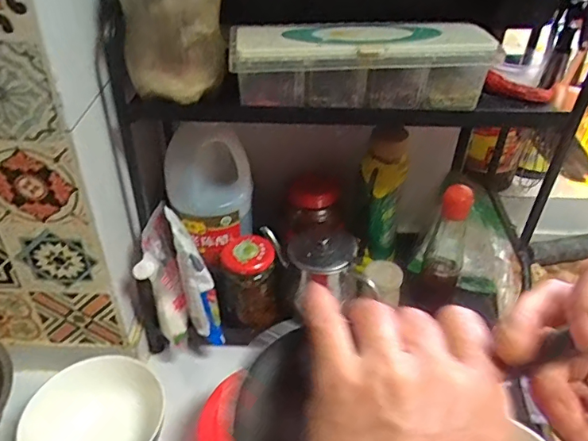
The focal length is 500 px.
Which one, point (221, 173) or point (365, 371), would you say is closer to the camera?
point (365, 371)

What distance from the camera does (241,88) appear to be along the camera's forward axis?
0.53 metres

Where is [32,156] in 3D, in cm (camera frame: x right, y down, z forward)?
(-25.8, -6.3, 49.4)

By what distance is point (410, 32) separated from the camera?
0.53 meters

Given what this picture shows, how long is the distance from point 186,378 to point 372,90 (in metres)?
0.47

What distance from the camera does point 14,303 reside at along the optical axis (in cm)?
63.6

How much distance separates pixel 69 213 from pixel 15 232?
0.07 meters

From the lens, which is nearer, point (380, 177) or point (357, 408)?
point (357, 408)

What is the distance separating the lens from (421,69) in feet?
1.71

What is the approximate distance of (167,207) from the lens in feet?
2.23

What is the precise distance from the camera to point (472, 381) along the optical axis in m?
0.19

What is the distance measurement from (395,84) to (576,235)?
57.0 cm

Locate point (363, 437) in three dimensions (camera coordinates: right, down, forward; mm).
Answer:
(24, 77, 176)

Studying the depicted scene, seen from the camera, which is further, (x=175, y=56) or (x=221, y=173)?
(x=221, y=173)

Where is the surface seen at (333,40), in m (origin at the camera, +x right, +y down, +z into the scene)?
(0.041, -0.187, 0.517)

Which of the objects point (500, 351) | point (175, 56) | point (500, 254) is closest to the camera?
point (500, 351)

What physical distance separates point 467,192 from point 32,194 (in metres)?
0.51

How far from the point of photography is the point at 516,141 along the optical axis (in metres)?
0.75

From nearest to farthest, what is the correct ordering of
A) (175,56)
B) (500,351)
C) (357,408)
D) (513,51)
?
(357,408) < (500,351) < (175,56) < (513,51)

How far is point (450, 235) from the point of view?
0.69 metres

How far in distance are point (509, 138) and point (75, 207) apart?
59.7cm

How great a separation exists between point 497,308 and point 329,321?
2.104 ft

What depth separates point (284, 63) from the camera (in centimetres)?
50.0
